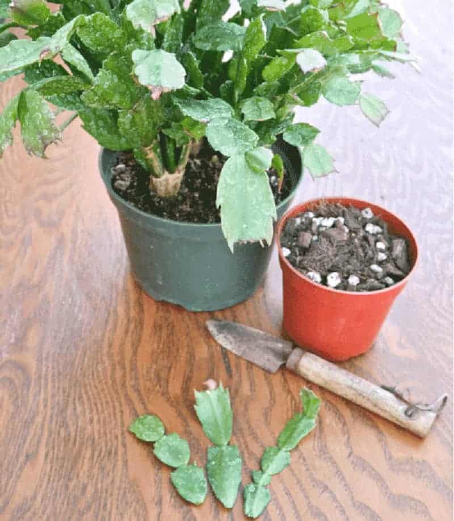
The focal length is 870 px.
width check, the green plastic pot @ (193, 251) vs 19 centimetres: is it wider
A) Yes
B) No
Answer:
B
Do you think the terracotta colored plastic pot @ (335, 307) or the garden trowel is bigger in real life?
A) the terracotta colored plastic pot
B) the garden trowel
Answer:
B
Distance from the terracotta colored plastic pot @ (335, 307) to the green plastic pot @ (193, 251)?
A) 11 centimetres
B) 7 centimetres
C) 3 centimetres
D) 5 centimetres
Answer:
A
